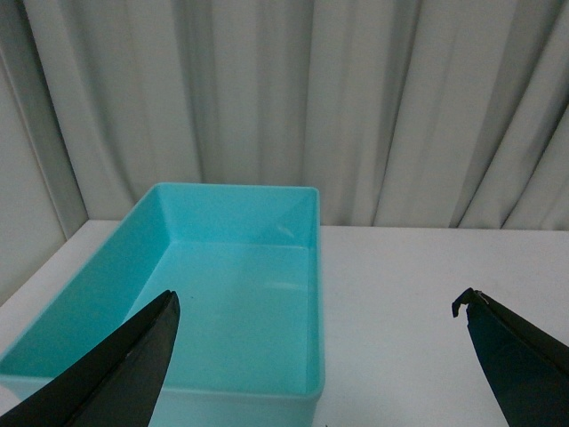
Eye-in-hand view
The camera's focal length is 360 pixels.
the spot at pixel (149,146) depth estimate (centimeters): 53.8
3D distance between the spot at pixel (196,250) and the spot at pixel (28,59) (centimeters): 34.3
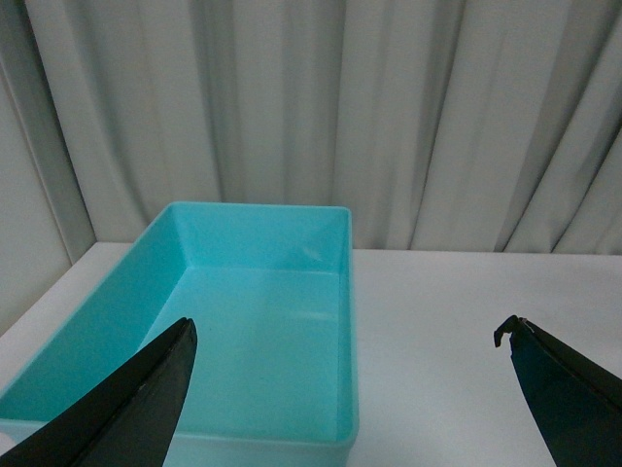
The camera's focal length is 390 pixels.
the spot at pixel (532,270) depth estimate (centimeters): 56.9
3D distance between the spot at pixel (532,270) and the spot at pixel (344,20) (centimeters): 43.3
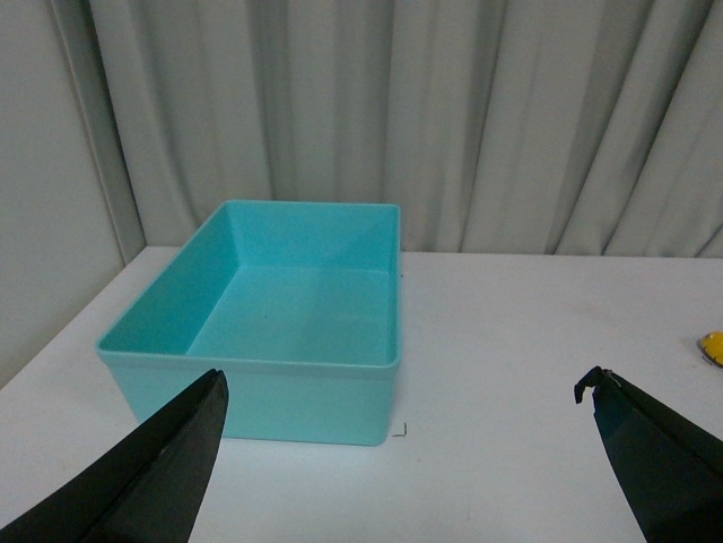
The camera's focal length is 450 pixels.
the spot at pixel (632,413) depth estimate (centimeters): 8.7
3D distance between the spot at pixel (632,413) and the spot at pixel (481,321) (centimeters): 48.5
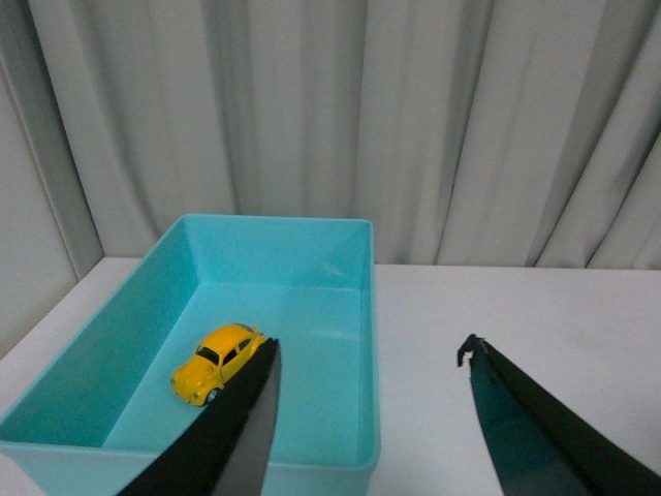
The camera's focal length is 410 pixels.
the spot at pixel (32,396) depth estimate (centimeters): 28.0
3D distance between the spot at pixel (514,185) and the spot at pixel (580,82) (centimeters): 13.0
